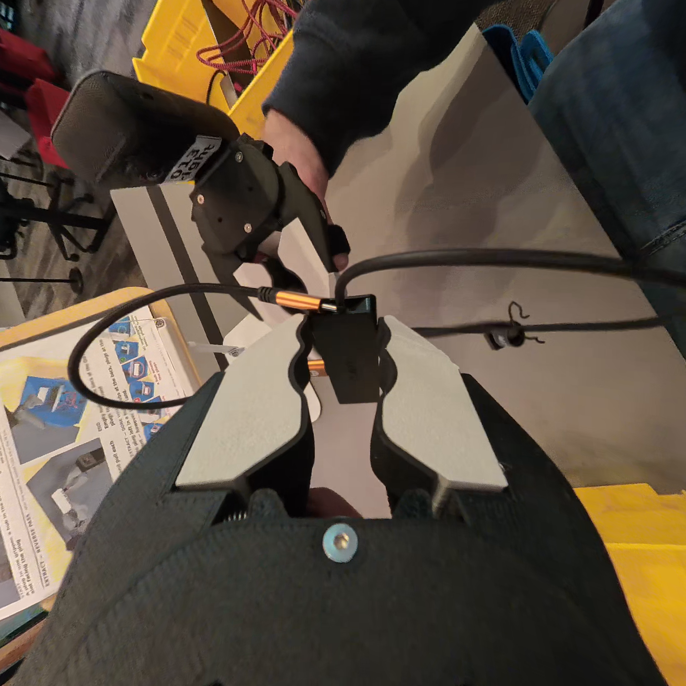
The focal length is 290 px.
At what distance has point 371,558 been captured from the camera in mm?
47

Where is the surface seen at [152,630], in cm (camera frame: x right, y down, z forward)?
(-2.6, 4.0, 4.0)

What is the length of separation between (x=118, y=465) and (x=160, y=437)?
37.0 centimetres

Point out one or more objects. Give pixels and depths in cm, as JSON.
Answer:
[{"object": "wooden board", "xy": [183, 352], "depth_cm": 37.9}, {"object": "orange-shelled USB plug", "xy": [297, 300], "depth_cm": 12.6}, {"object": "grey table", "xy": [520, 408], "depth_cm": 32.9}, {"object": "black USB hub", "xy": [347, 356], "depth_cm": 14.5}]

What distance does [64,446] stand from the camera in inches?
13.29

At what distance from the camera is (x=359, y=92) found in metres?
0.212

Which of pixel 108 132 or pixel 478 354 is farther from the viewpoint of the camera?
pixel 478 354

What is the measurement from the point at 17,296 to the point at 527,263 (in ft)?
18.555

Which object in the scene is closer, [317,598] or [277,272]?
[317,598]

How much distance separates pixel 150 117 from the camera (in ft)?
0.396

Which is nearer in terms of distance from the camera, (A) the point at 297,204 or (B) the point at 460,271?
(A) the point at 297,204

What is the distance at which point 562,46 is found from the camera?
751 millimetres

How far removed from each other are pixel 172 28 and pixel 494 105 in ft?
1.542

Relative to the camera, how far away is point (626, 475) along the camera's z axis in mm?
288

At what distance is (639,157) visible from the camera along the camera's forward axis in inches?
10.63

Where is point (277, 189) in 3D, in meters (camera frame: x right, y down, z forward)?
(-0.040, -0.094, 0.178)

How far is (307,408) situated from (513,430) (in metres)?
0.054

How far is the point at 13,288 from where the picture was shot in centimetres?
379.9
